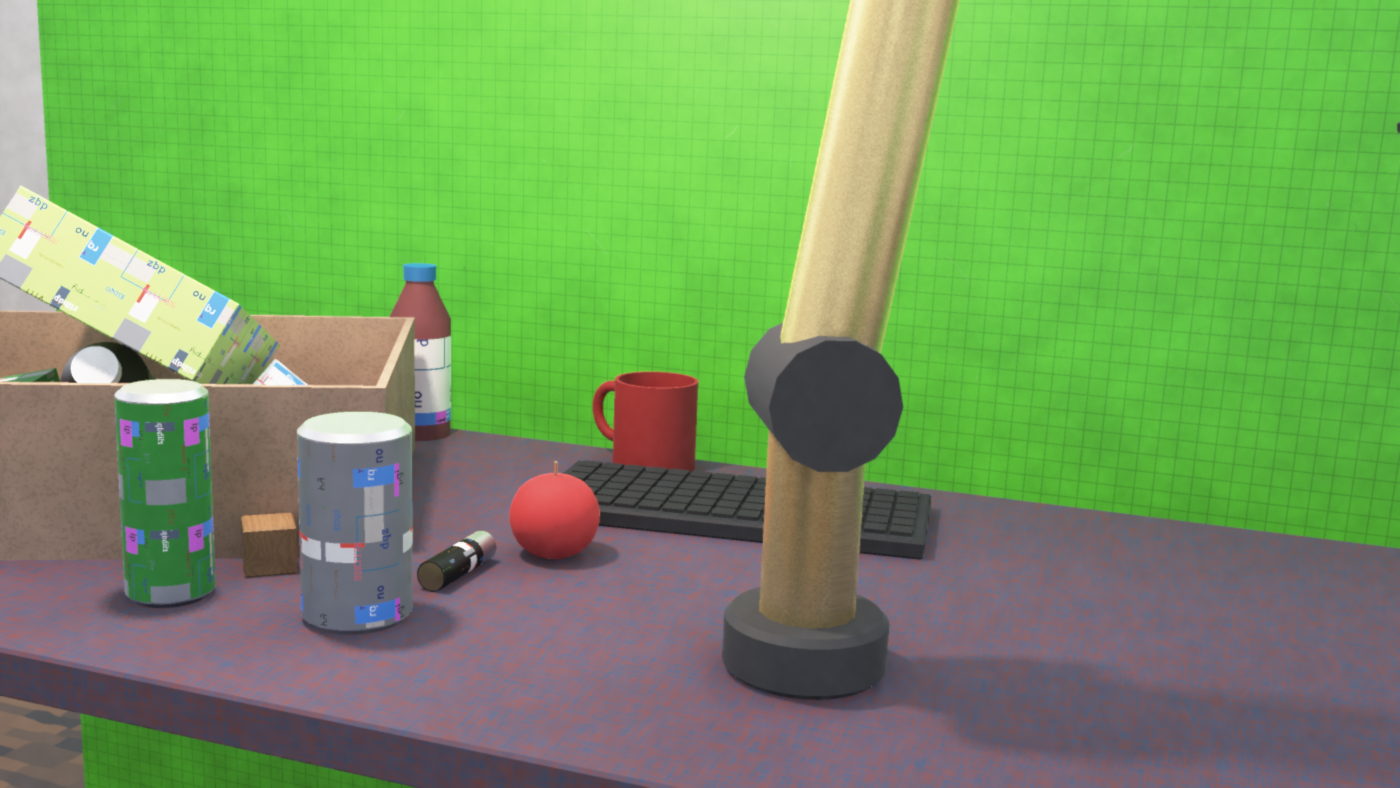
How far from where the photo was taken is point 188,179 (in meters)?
1.58

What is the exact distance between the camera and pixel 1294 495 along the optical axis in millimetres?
1252

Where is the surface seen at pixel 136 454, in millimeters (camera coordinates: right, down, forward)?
(-336, 36, 795)

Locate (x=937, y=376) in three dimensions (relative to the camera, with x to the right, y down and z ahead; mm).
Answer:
(238, -18, 1339)

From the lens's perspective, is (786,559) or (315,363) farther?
(315,363)

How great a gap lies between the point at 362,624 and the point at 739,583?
0.833ft

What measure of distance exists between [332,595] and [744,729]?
26.1 centimetres

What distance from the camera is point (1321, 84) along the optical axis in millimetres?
1181

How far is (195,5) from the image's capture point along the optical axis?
153.6 cm

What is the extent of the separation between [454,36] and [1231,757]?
42.88 inches

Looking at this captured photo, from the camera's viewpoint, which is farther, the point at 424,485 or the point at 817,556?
the point at 424,485

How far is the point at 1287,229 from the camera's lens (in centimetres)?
121.1

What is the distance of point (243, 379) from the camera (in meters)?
1.05

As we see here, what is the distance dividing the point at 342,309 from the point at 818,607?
3.177 ft

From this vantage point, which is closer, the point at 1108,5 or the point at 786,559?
the point at 786,559

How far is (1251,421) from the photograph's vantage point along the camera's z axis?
1252 mm

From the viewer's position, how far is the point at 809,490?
721 mm
